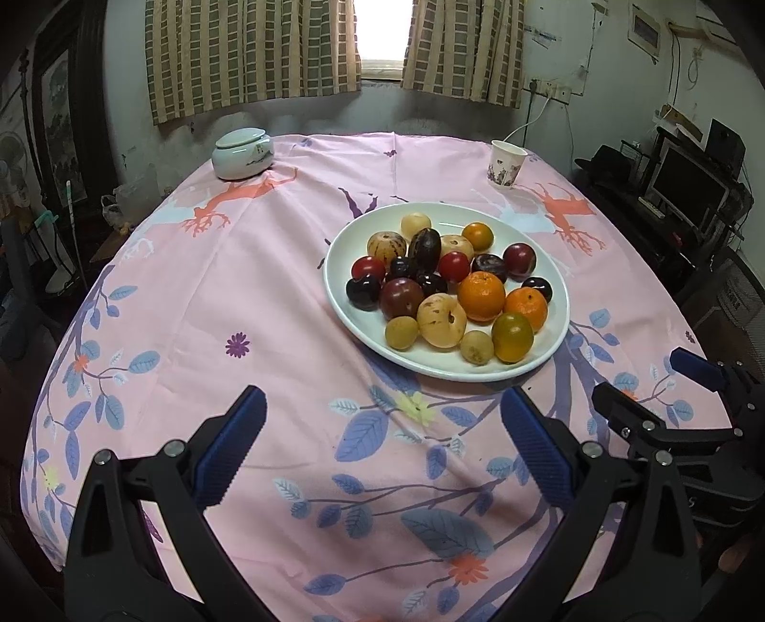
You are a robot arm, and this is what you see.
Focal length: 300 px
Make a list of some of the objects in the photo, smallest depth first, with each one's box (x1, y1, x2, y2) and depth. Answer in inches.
red cherry tomato: [438, 251, 470, 283]; 10.7 in
red cherry tomato: [351, 255, 386, 282]; 11.1 in
white plate: [323, 203, 570, 382]; 12.5 in
paper cup: [487, 140, 528, 188]; 17.8 in
white ceramic pot: [212, 128, 274, 181]; 18.4 in

